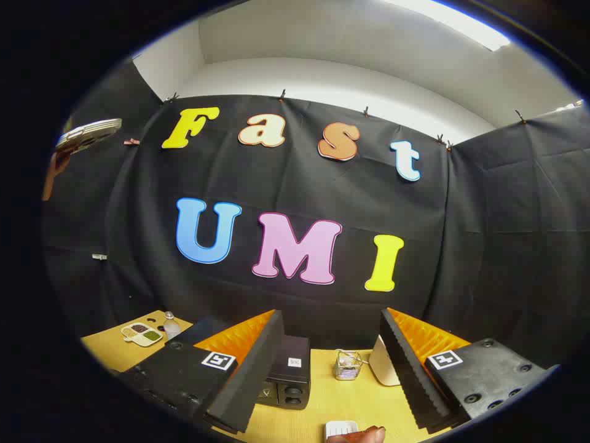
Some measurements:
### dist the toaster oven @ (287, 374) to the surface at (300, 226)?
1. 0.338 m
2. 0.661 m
2.

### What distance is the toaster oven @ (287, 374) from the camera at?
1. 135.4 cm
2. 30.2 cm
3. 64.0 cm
2.

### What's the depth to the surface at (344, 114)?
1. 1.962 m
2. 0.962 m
2.

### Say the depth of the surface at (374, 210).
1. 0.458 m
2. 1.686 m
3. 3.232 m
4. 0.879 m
4.

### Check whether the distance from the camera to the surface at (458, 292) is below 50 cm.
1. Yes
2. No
2.

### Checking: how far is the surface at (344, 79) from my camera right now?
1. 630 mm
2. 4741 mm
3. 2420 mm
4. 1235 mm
4.

